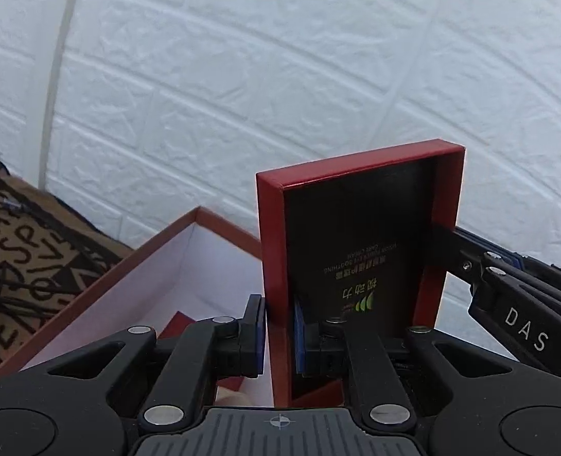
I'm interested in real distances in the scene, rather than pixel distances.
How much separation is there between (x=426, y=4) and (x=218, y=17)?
0.176 meters

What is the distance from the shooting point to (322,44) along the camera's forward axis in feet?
0.952

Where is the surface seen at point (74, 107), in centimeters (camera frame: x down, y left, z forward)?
(-12.7, 22.2, 35.6)

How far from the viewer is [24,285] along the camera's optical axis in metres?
0.302

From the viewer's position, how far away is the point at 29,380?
6.3 centimetres

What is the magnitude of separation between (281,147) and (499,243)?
236 mm

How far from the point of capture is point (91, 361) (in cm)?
7.8

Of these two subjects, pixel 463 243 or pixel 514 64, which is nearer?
pixel 463 243

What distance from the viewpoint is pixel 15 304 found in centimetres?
28.6

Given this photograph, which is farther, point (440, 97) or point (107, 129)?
point (107, 129)

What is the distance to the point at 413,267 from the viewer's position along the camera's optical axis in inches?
7.23

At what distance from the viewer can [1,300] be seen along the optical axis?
0.277 meters

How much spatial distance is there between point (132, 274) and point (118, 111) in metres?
0.178

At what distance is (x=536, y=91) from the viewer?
0.268 metres

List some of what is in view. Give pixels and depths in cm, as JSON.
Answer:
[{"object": "container", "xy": [138, 289], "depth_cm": 29.9}, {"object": "red tray-like box", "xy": [360, 253], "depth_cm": 16.1}]

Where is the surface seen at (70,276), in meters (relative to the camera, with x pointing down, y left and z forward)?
(0.051, 0.210, 0.343)

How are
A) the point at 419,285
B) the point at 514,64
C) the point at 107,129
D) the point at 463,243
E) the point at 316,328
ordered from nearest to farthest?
the point at 316,328
the point at 463,243
the point at 419,285
the point at 514,64
the point at 107,129

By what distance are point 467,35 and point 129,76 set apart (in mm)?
309
